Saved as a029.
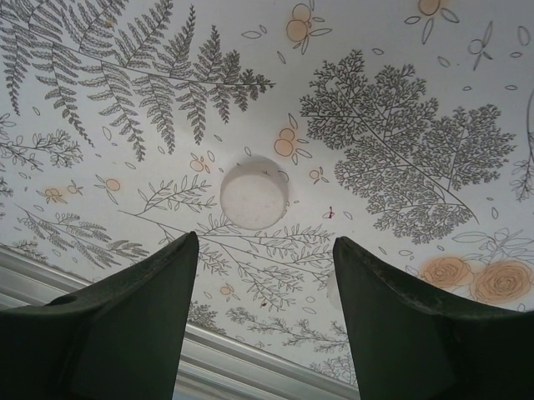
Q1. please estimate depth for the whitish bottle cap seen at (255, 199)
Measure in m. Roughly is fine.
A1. 0.19 m.

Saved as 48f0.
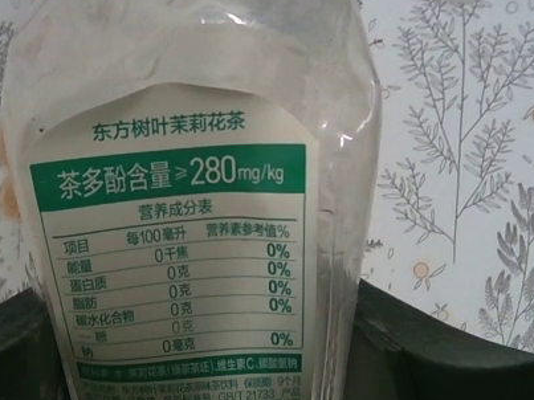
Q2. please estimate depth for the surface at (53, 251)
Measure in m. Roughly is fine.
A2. 0.08 m.

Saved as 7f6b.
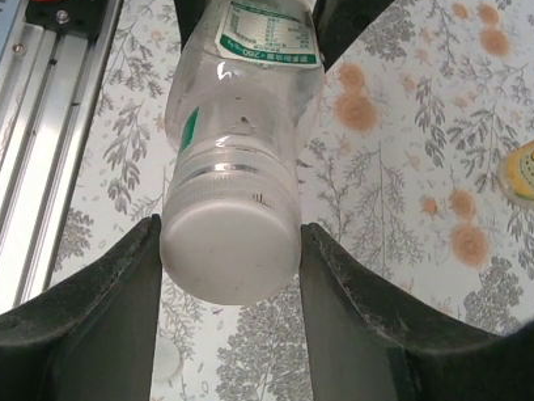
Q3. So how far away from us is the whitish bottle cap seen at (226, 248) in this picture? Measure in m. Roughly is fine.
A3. 0.14 m.

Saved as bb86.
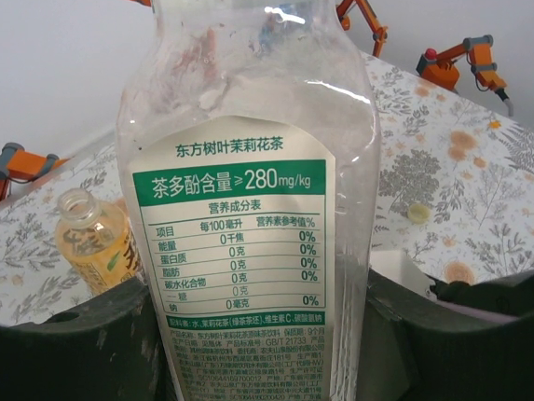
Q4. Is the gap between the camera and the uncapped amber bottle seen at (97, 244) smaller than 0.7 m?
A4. Yes.

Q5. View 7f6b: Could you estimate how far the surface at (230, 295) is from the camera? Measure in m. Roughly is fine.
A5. 0.15 m.

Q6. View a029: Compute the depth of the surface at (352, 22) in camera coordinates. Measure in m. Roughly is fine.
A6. 0.15 m.

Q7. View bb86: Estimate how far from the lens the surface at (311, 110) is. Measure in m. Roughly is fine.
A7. 0.07 m.

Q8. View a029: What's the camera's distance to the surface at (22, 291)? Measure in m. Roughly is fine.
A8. 0.26 m.

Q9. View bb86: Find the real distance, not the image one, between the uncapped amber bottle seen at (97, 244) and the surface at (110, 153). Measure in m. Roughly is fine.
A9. 0.34 m.

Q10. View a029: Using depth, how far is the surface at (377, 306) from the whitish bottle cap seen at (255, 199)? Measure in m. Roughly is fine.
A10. 0.11 m.

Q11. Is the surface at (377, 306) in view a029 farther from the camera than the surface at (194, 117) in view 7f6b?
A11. No.

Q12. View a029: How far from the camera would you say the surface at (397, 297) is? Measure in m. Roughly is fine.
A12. 0.08 m.

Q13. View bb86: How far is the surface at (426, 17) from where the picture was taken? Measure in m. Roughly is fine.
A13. 0.76 m.

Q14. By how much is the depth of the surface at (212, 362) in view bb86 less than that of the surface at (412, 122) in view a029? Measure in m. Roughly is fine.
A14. 0.09 m.

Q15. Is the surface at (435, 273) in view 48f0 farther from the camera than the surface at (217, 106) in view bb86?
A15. Yes.

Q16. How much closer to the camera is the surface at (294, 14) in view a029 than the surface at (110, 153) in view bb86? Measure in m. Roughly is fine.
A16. 0.45 m.

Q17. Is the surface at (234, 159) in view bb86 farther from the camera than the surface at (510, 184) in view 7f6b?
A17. No.

